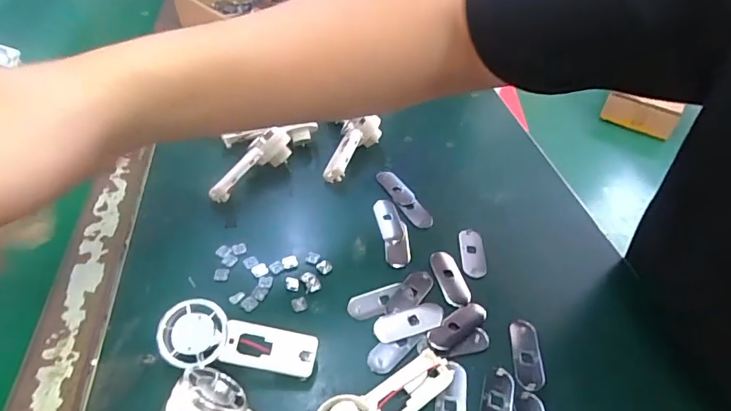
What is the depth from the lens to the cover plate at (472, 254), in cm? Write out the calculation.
Edges: (469, 229), (476, 278)
Physical size across the view: about 4.1 cm
Apparent size = sqrt((476 - 469)^2 + (278 - 229)^2) = 49 px
Focal length: about 450 px
Distance = focal length * physical size / apparent size = 450 * 4.1 / 49 = 37.7 cm
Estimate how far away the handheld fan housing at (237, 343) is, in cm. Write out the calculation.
Edges: (157, 330), (318, 344)
Physical size across the view: about 10.2 cm
Apparent size = sqrt((318 - 157)^2 + (344 - 330)^2) = 162 px
Distance = focal length * physical size / apparent size = 450 * 10.2 / 162 = 28.3 cm
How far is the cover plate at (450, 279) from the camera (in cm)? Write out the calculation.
Edges: (437, 251), (463, 306)
Physical size across the view: about 4.7 cm
Apparent size = sqrt((463 - 437)^2 + (306 - 251)^2) = 61 px
Distance = focal length * physical size / apparent size = 450 * 4.7 / 61 = 34.7 cm
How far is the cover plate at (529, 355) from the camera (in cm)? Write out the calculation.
Edges: (520, 319), (532, 391)
Physical size across the view: about 5.0 cm
Apparent size = sqrt((532 - 520)^2 + (391 - 319)^2) = 73 px
Distance = focal length * physical size / apparent size = 450 * 5.0 / 73 = 30.8 cm
